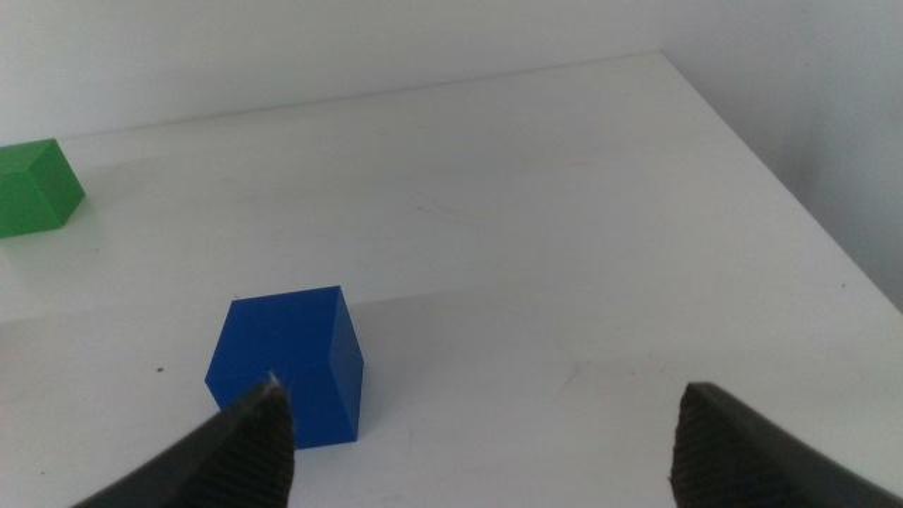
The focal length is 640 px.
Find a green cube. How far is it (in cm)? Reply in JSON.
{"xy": [43, 195], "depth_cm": 47.0}
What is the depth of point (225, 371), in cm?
25.3
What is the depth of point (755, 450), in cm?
9.1
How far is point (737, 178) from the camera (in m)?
0.406
